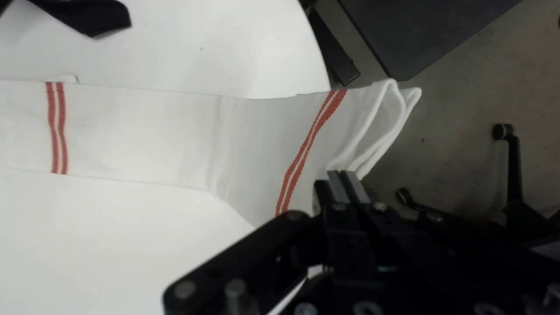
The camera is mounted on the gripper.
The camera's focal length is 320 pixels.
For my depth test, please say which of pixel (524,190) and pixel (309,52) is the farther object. pixel (524,190)
